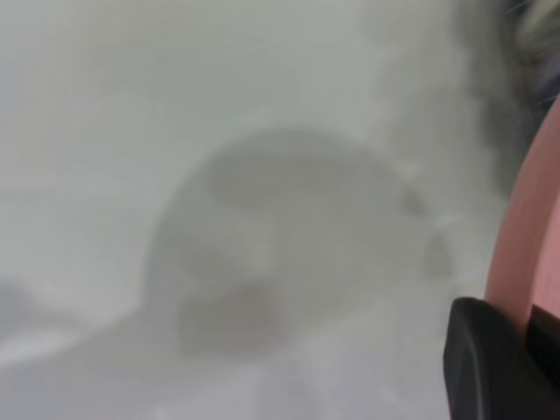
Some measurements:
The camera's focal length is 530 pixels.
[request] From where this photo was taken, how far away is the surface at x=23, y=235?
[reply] Its depth is about 218 millimetres.
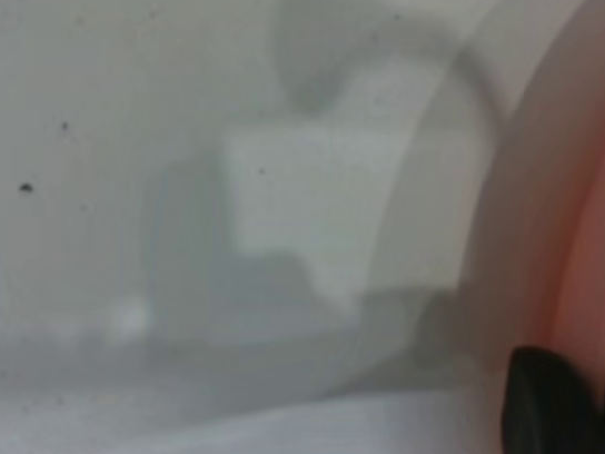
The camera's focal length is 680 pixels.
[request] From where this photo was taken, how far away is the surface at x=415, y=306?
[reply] Its depth is about 140 millimetres.
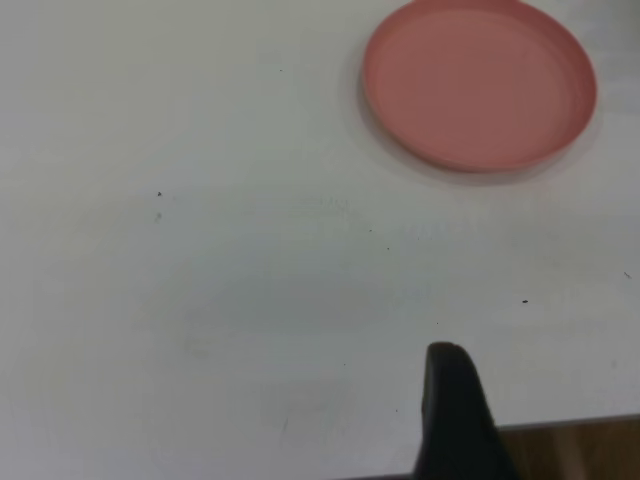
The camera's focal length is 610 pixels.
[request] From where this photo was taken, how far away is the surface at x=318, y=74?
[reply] Its depth is about 471 millimetres.
